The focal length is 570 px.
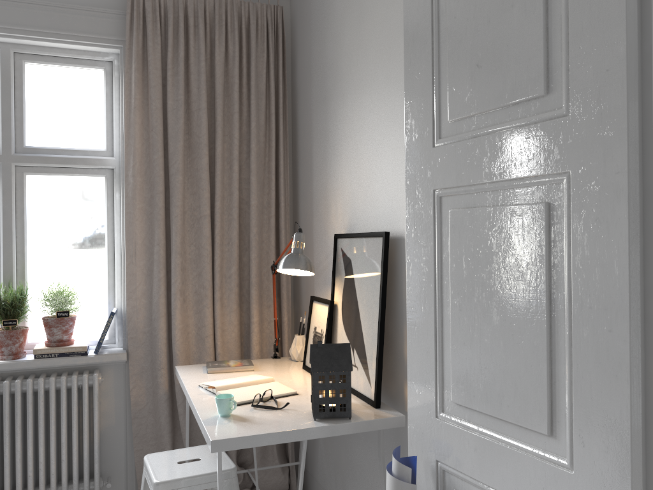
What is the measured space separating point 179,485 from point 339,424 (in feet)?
2.14

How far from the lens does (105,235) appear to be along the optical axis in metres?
2.94

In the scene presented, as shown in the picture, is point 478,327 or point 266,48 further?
point 266,48

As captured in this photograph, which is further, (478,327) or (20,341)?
(20,341)

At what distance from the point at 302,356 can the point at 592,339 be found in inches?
70.9

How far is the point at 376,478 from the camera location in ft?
7.16

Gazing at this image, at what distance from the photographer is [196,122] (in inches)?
114

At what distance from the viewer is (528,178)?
123 centimetres

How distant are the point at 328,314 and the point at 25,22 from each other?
201cm

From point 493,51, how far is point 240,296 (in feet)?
6.62

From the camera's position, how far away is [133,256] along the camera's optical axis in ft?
9.19

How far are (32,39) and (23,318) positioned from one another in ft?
4.40

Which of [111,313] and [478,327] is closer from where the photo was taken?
[478,327]

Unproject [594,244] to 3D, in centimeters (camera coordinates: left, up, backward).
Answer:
(-52, 0, -109)

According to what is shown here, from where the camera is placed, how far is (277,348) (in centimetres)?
283

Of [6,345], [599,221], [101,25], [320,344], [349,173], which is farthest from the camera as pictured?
[101,25]

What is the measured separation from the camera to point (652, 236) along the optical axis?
1046 mm

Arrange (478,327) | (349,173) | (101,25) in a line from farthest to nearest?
1. (101,25)
2. (349,173)
3. (478,327)

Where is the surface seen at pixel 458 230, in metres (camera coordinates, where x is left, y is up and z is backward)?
(-0.33, 0.03, -1.42)

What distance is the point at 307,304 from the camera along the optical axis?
295 centimetres

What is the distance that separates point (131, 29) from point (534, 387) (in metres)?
2.53

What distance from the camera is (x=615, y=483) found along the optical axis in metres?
1.06

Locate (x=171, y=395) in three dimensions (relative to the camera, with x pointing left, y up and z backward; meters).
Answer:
(0.78, -0.76, -2.83)
